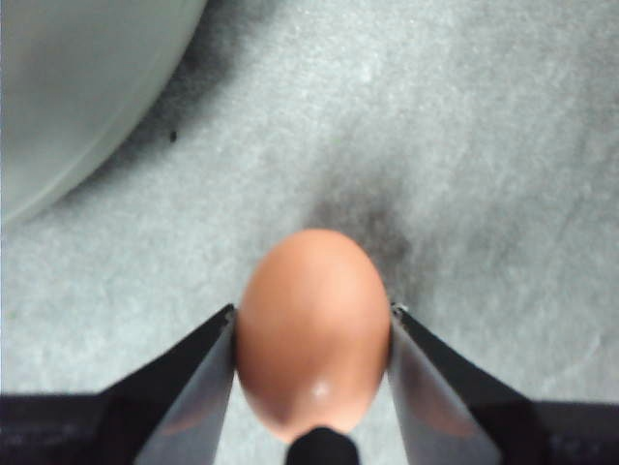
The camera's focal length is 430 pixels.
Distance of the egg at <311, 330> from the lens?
~10.2 cm
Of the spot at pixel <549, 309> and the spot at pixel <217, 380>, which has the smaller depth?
the spot at pixel <217, 380>
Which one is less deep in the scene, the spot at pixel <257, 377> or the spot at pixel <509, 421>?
the spot at pixel <509, 421>
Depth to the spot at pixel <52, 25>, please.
~9.8 cm
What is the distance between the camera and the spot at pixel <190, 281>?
~15.2 cm
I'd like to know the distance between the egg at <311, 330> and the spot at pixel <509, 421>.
~4.7 cm
